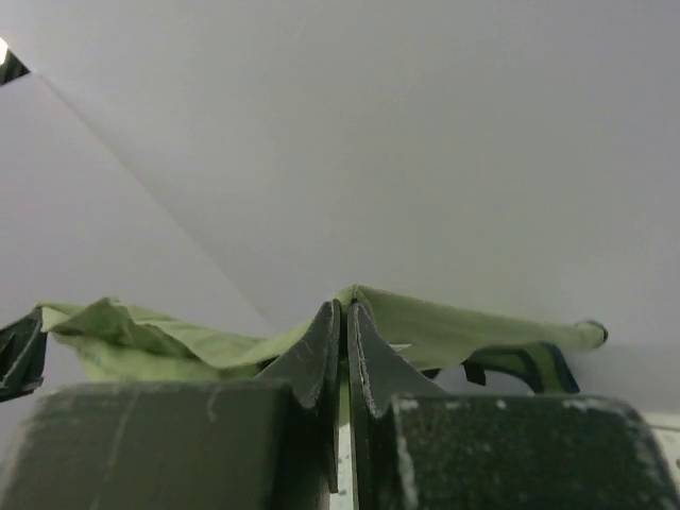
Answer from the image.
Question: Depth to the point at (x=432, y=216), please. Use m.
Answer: 0.557 metres

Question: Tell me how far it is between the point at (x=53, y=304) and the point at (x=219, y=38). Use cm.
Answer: 37.3 centimetres

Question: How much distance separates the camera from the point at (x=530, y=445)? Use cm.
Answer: 3.1 centimetres

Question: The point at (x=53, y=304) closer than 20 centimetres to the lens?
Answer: no

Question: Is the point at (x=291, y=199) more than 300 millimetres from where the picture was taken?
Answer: yes

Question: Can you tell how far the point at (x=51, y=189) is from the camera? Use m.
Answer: 0.777 metres

